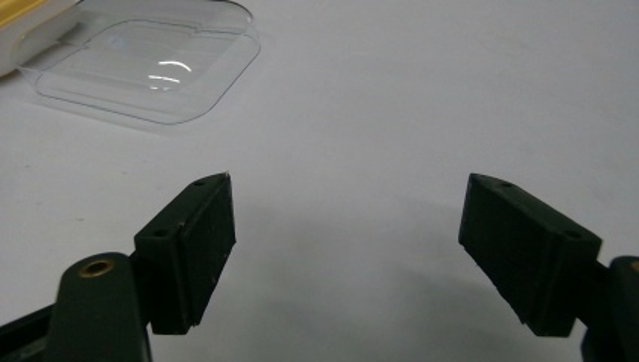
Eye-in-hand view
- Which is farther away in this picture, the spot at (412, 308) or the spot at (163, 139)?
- the spot at (163, 139)
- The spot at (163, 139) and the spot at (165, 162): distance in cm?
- 2.0 cm
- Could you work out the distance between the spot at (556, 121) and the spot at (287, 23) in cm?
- 22.4 cm
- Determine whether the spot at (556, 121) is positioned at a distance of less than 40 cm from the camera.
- yes
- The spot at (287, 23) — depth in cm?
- 29.3 cm
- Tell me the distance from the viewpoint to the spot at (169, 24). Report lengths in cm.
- 29.1 cm
